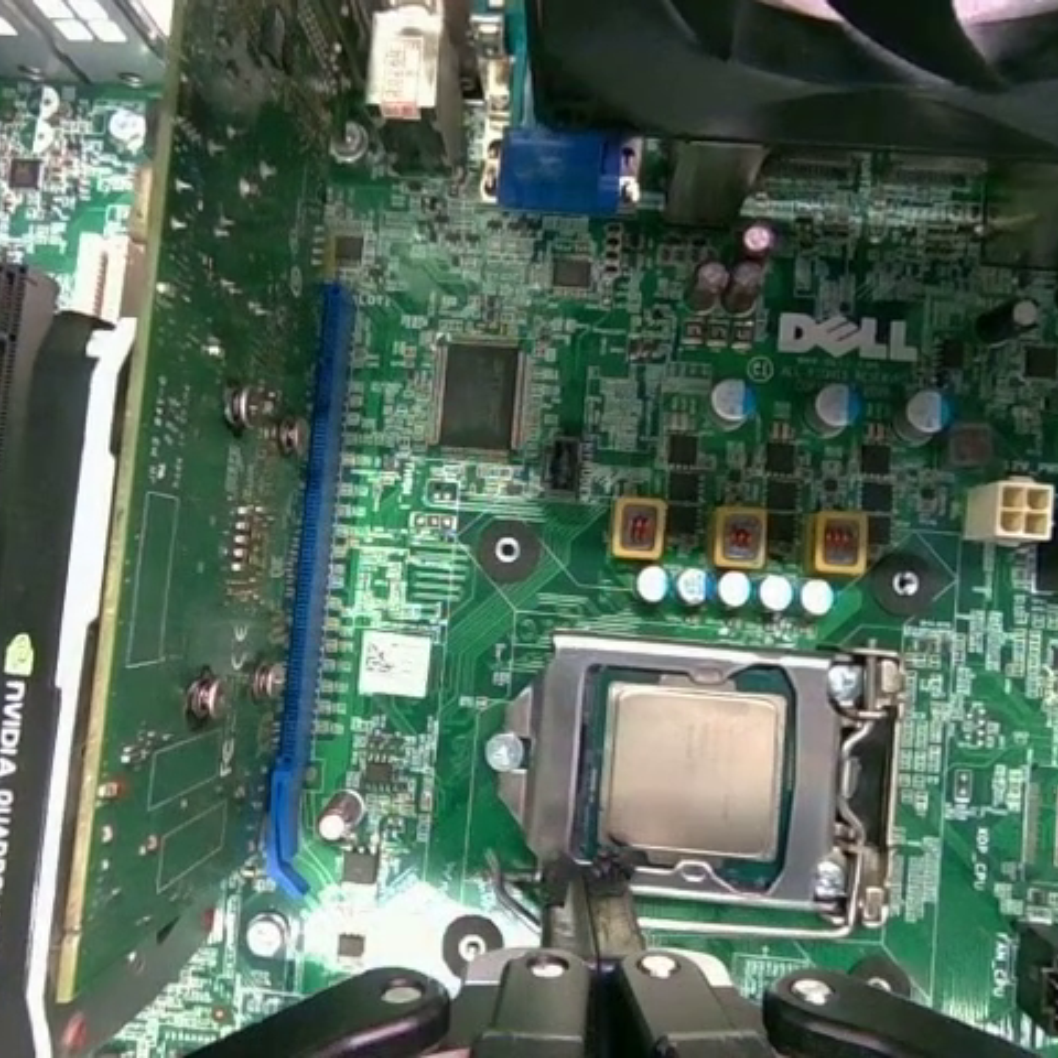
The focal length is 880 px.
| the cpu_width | 0.032 m |
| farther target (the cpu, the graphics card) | the cpu |
